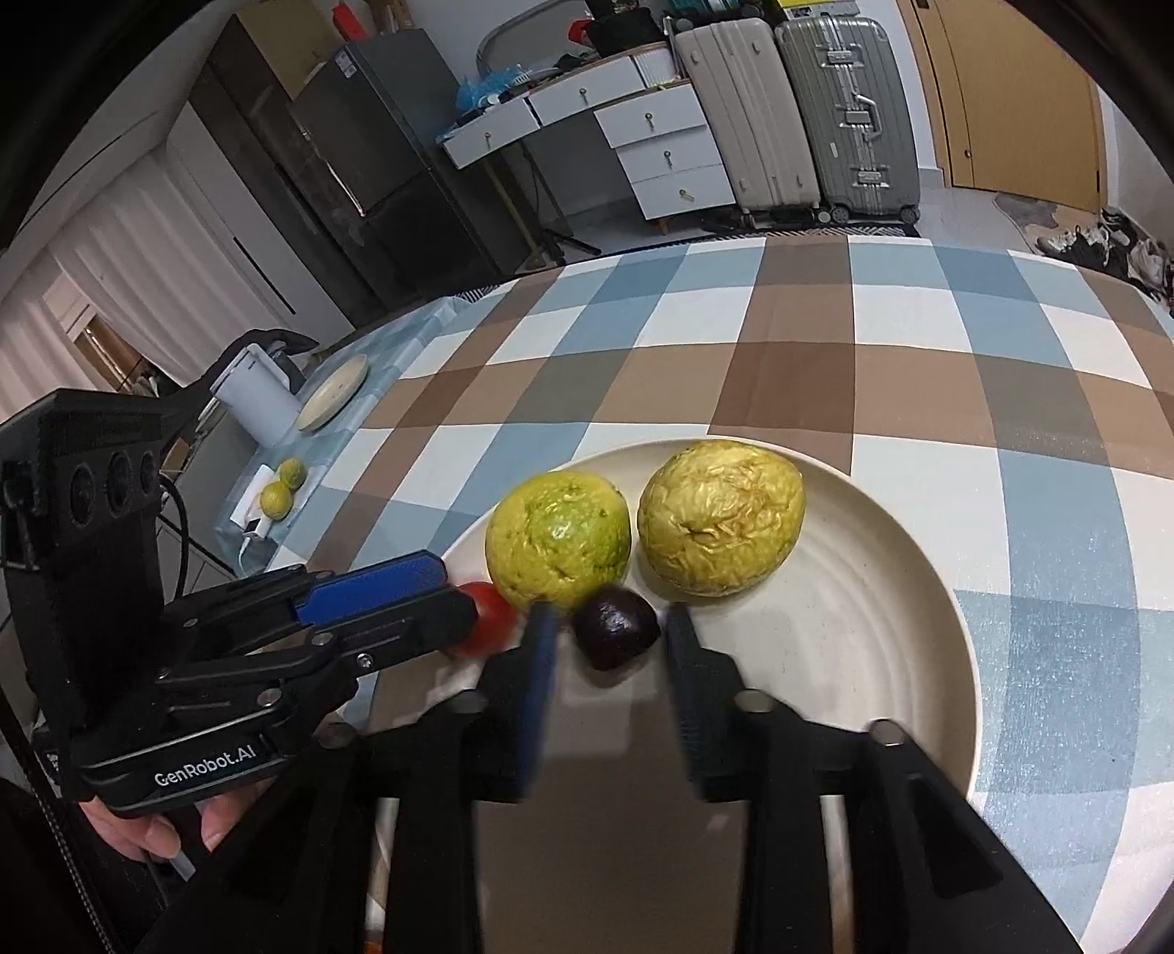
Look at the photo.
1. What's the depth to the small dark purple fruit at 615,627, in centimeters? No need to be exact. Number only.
13
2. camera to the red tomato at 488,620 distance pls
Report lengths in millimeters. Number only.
154
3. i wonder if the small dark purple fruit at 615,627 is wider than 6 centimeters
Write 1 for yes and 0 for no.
0
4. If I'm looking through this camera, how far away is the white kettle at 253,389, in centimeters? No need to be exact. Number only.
78
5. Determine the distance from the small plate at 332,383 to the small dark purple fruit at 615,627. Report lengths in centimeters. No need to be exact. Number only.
94
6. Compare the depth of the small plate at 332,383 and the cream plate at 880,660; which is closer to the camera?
cream plate
